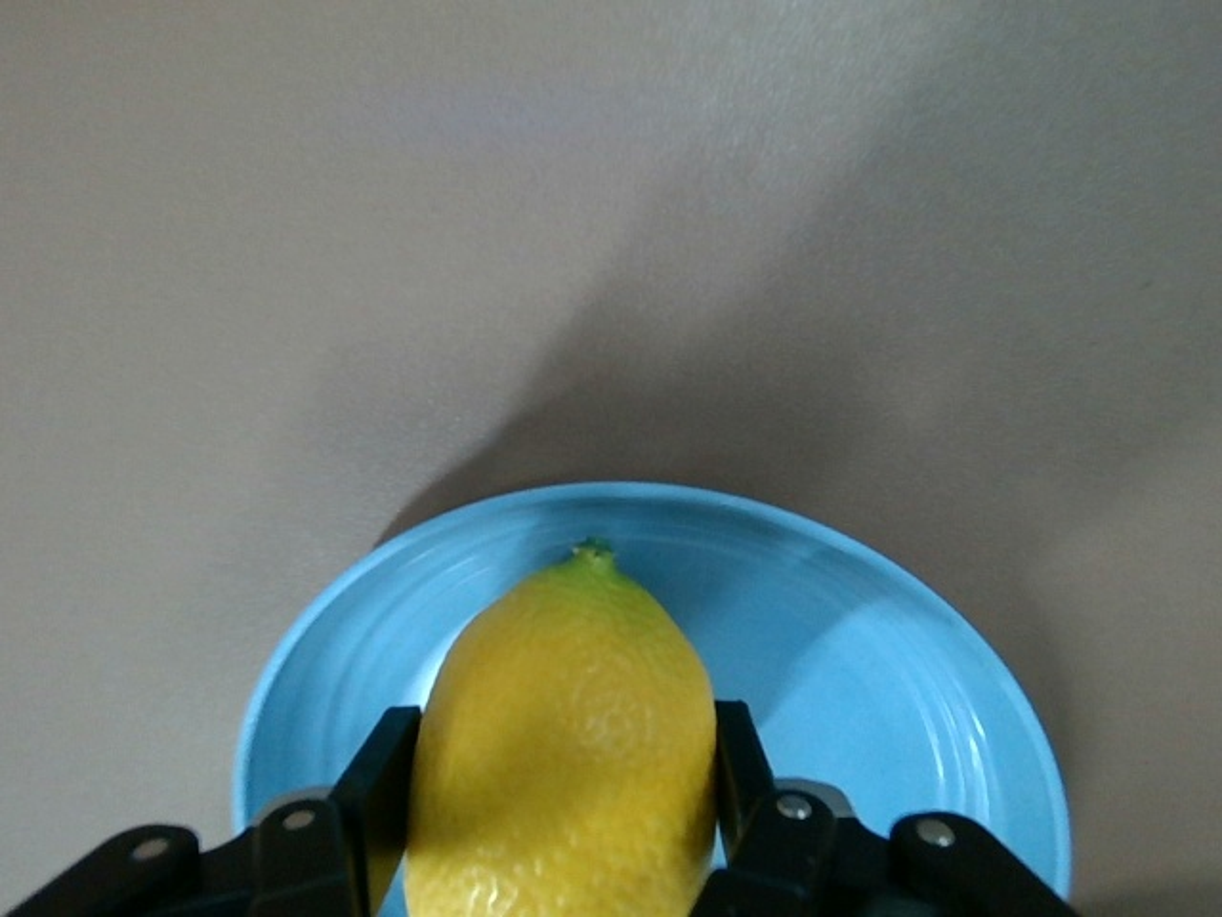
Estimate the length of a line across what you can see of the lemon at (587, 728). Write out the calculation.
Actual size ~ 5.4 cm
Edges: (421, 728), (715, 728)
Size in the image = 715 - 421 = 294 px
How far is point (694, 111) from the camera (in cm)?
15.0
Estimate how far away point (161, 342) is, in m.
0.175
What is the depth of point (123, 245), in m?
0.169
